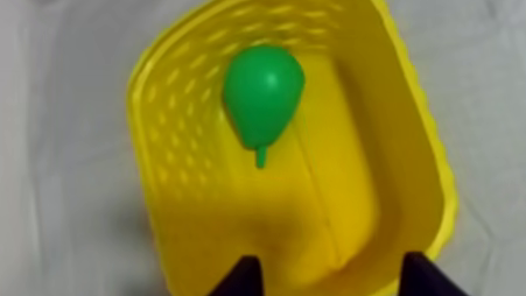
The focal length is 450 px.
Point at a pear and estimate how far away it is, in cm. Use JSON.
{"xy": [263, 91], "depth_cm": 35.3}
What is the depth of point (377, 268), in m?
0.320
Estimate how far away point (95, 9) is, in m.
0.466
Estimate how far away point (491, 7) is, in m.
0.384
